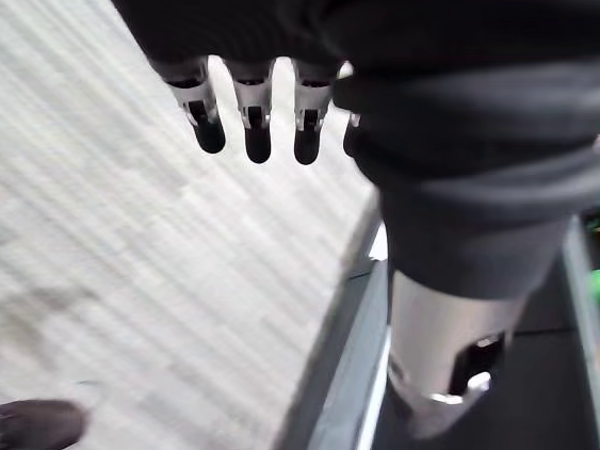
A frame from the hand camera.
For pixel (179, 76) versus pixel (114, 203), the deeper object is pixel (114, 203).
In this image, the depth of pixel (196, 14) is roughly 72 millimetres.
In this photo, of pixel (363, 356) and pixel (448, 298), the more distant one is pixel (363, 356).
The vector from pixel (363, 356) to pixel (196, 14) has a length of 658 millimetres.
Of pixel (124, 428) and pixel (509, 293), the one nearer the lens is pixel (509, 293).
